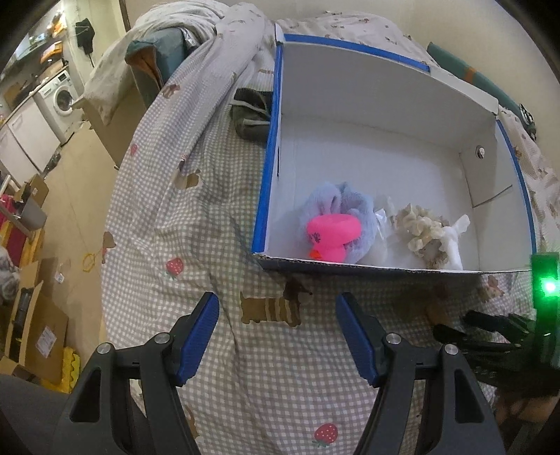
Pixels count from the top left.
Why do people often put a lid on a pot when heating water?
A lid keeps the heat in, so the water boils faster.
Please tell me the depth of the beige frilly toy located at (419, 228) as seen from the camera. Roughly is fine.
21 cm
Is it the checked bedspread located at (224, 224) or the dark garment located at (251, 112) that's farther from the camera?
The dark garment
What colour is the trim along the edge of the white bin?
Blue
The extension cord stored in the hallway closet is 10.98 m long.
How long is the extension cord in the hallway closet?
The extension cord is 10.98 m long.
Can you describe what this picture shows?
A white bin holding a few small soft or toy-like items sits on a patterned cloth, with black gripper fingers in front of it and a cluttered room behind.
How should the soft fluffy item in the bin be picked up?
Gently, with a light squeeze
